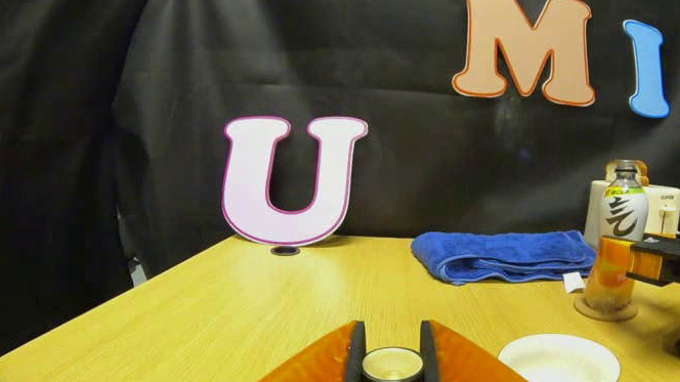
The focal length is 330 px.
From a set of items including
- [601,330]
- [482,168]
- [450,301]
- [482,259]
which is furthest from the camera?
[482,168]

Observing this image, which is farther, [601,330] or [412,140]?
[412,140]

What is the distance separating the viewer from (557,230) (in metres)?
0.600

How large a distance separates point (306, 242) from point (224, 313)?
0.304 metres

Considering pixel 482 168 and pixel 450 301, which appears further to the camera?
pixel 482 168

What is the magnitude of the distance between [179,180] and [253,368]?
20.28 inches

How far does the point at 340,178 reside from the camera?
649 millimetres

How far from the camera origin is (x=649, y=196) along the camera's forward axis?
34.1cm

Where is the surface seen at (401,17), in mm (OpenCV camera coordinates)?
(112, -396, 568)

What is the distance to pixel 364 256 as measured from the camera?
55.9 cm

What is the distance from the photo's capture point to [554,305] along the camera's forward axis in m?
0.313

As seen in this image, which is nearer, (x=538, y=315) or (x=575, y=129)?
(x=538, y=315)

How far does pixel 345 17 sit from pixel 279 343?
0.651m

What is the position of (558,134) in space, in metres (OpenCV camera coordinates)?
(0.446, -0.132, 0.558)

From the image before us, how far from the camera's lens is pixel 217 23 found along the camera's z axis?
61.8 centimetres

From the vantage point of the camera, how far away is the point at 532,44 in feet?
1.687

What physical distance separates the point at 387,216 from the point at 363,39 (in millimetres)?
419

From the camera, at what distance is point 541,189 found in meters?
0.599

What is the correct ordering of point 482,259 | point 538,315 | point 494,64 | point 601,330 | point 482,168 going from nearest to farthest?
point 601,330
point 538,315
point 482,259
point 494,64
point 482,168

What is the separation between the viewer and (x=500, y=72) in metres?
0.545

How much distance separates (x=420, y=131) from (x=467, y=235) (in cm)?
24.7

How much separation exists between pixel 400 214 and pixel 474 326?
15.28 inches

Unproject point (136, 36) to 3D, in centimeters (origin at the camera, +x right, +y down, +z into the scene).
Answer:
(-45.5, -36.1, 53.0)
